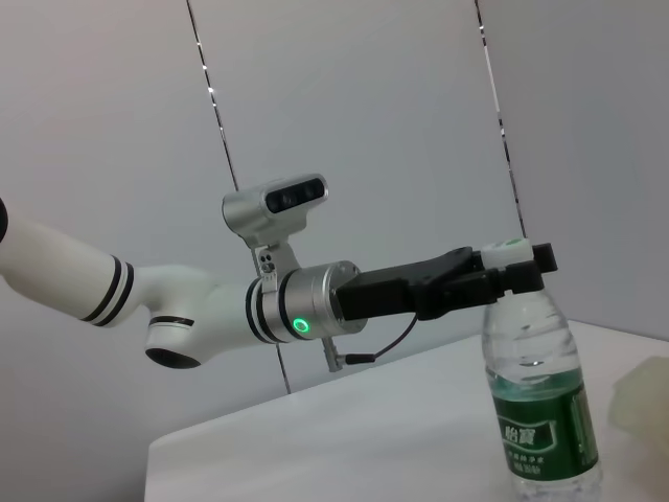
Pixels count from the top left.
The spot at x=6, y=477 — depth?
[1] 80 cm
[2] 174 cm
1
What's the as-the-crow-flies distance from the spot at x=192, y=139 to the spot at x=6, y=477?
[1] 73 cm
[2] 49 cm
2
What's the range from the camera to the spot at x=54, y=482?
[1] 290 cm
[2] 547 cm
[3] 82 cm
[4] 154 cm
3
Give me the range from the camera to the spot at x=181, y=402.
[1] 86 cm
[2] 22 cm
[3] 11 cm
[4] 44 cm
1
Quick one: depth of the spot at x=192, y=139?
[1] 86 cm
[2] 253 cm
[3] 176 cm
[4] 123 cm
1
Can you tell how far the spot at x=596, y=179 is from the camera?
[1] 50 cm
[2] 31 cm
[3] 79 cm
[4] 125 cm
3
